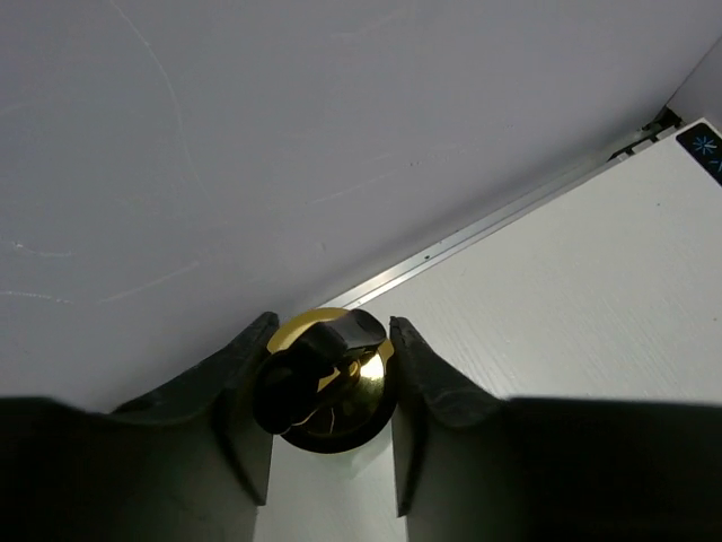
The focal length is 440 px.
In the actual world, the gold-capped bottle at 333,359 is how far from the bench at 587,294 in metres? Just the number.
Answer:
0.333
How far does the camera sit from point 274,195 in metres? Just the number.
Answer:
0.248
Would the bench at 587,294 be more than 0.17 m from the camera in this shot?
Answer:
yep
Compute the depth of the gold-capped bottle at 333,359 in camera coordinates. In metres, please. Just the number.
Answer:
0.102
Range to point 159,351 in metres? Just the number.
Answer:
0.343
is point 445,499 nearer to camera compared to point 604,90
Answer:
yep
Is point 644,245 nearer the camera than point 434,68 is?
Answer:
nope
how about point 702,104, is it farther than 0.22 m from the camera
Answer:
yep
